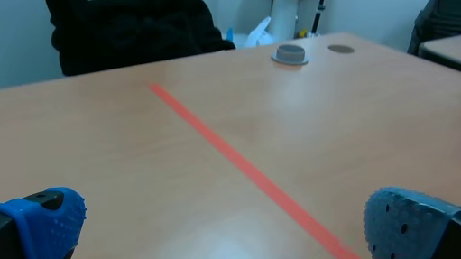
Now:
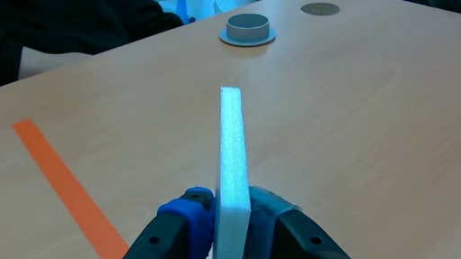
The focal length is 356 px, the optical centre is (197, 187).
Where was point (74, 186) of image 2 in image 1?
[188, 115]
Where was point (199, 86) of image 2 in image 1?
[258, 80]
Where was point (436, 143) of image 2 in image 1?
[393, 124]
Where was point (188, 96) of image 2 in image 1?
[251, 84]
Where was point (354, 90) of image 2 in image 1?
[352, 95]
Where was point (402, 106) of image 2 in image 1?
[379, 106]
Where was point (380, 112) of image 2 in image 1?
[365, 106]
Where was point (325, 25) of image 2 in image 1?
[342, 59]
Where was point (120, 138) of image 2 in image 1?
[212, 98]
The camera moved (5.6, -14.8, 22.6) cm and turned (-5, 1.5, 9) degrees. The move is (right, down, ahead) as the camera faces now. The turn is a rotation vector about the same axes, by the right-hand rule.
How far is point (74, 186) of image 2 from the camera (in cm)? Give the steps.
Same point in image 1: (188, 115)
Lens distortion: small
Without the rotation = (188, 115) rotated by (5, -1.5, -9) degrees = (165, 85)
Disparity in y = 85 - 186 = -101 px
Pixels from centre = 85 - 187 = -102 px
Depth = (focal length * move down - pixels from centre * move ahead) / disparity = (356 * (-14.8) - (-102) * 22.6) / (-101) = (-5268.8 - (-2305.2)) / (-101) = -2963.6 / (-101) = 29.3 cm
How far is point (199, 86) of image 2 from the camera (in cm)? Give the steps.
Same point in image 1: (258, 80)
Lens distortion: small
Without the rotation = (258, 80) rotated by (5, -1.5, -9) degrees = (230, 38)
Disparity in y = 38 - 86 = -48 px
Pixels from centre = 38 - 187 = -149 px
Depth = (focal length * move down - pixels from centre * move ahead) / disparity = (356 * (-14.8) - (-149) * 22.6) / (-48) = (-5268.8 - (-3367.4)) / (-48) = -1901.4 / (-48) = 39.6 cm
